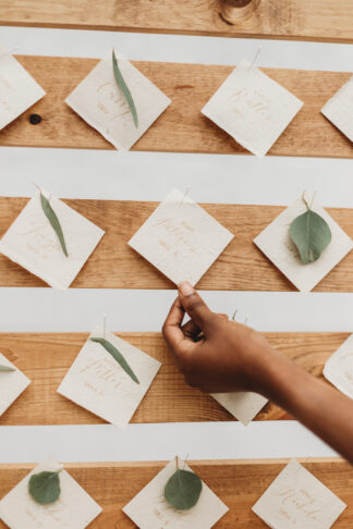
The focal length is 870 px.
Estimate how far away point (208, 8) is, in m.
0.761
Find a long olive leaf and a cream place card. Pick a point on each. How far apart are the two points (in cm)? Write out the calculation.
Long olive leaf: at (124, 89), depth ≈ 74.2 cm
Cream place card: at (181, 238), depth ≈ 74.7 cm
Offset in the image plane ≈ 13.6 cm
Depth offset = 74.7 − 74.2 = 0.5 cm
Straight-line distance = √(offset in the image plane² + depth offset²) = √(13.6² + 0.5²) = 13.6 cm
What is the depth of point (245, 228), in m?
0.760
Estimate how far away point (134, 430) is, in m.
0.833
